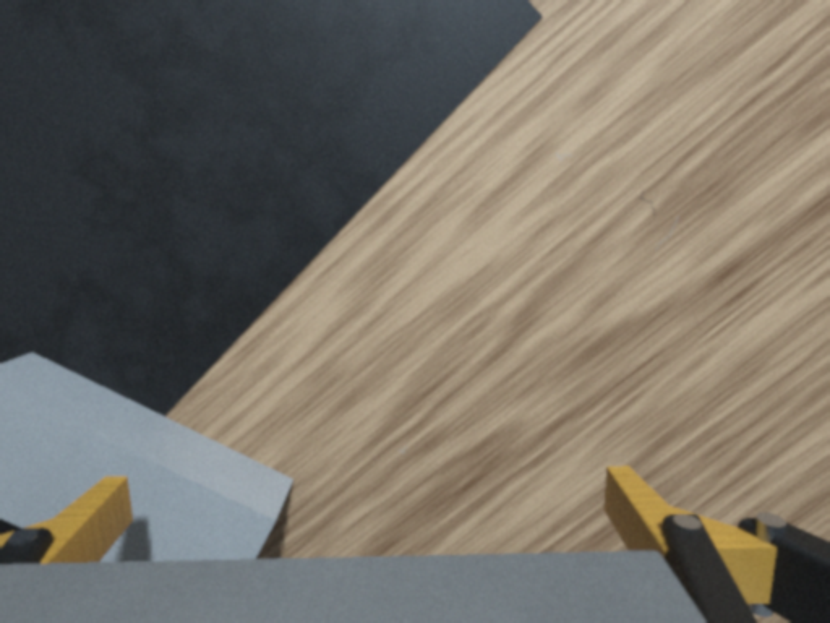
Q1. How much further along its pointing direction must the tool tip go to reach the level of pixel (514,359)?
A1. 42 mm

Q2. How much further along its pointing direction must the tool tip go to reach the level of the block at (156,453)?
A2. 20 mm

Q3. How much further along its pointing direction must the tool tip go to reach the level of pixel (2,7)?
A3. 46 mm

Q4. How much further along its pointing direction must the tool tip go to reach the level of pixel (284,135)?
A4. 44 mm

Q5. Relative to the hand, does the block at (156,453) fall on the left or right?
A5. Left

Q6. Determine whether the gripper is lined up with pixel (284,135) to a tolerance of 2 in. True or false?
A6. False

